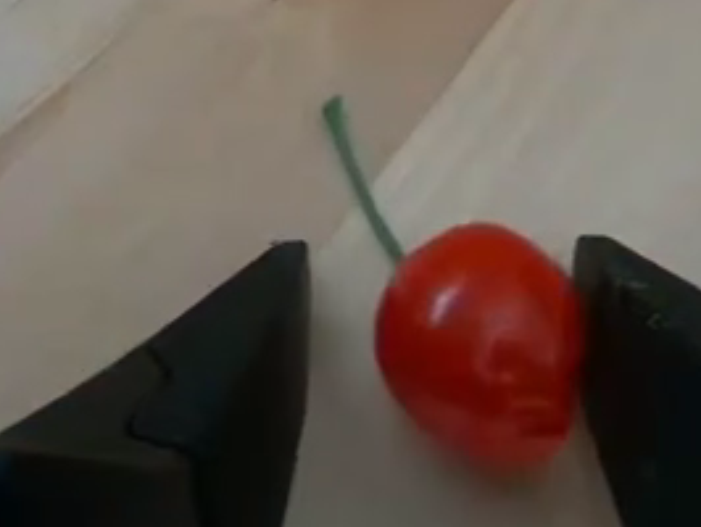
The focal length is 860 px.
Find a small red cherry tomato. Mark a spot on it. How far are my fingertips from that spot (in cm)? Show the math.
Where the fingertips would meet: at (424, 287), depth: about 11.0 cm
Small red cherry tomato: at (480, 314), depth: about 8.8 cm
Forward = object depth - fingertip depth = 8.8 - 11.0 = -2.2 cm
Right of the fingertips: about 0.4 cm
Down from the fingertips: about -0.1 cm
Straight-line distance = sqrt(forward^2 + right^2 + down^2) = sqrt((-2.2)^2 + 0.4^2 + (-0.1)^2) = 2.2 cm
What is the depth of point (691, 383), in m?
0.07
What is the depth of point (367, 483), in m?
0.10
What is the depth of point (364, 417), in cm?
10.4
